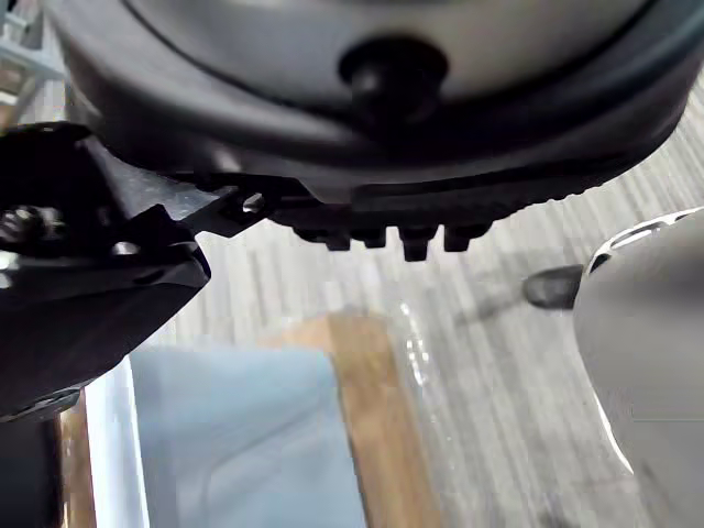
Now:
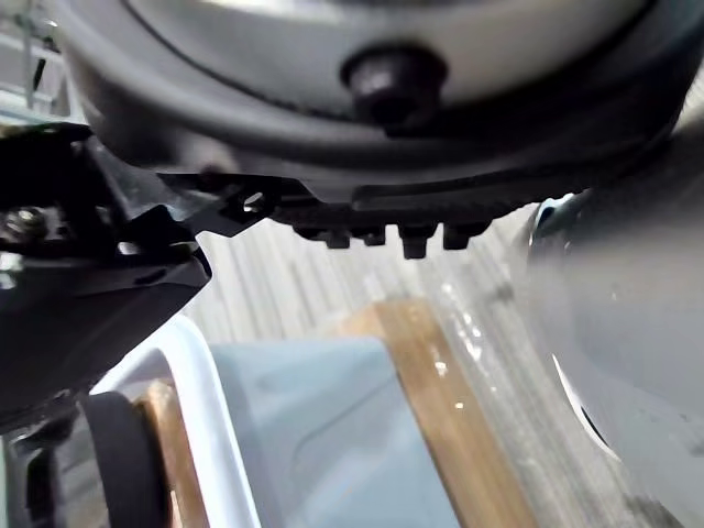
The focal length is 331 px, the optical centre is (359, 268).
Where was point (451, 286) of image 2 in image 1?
[409, 307]
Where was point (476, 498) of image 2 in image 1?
[395, 525]
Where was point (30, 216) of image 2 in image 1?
on the gripper
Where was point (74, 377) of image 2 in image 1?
on the gripper
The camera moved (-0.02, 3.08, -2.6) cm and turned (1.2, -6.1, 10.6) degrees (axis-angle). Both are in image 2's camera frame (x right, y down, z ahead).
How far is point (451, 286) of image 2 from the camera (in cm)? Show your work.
Match in image 1: (409, 307)
Lens distortion: small
With the camera's turn undone = (409, 307) rotated by (-1.2, 6.1, -10.6) degrees = (453, 302)
Shift in y = 302 - 286 = 16 px
Pixels from centre = 302 - 268 = 34 px
Depth = (focal length * move down - pixels from centre * move ahead) / shift = (331 * 3.08 - 34 * (-2.6)) / 16 = (1019.48 - (-88.4)) / 16 = 1107.88 / 16 = 69.2 cm
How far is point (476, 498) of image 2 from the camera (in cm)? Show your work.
Match in image 1: (395, 525)
Lens distortion: small
With the camera's turn undone = (395, 525) rotated by (-1.2, 6.1, -10.6) degrees = (482, 528)
Shift in y = 528 - 498 = 30 px
Pixels from centre = 528 - 268 = 260 px
Depth = (focal length * move down - pixels from centre * move ahead) / shift = (331 * 3.08 - 260 * (-2.6)) / 30 = (1019.48 - (-676)) / 30 = 1695.48 / 30 = 56.5 cm
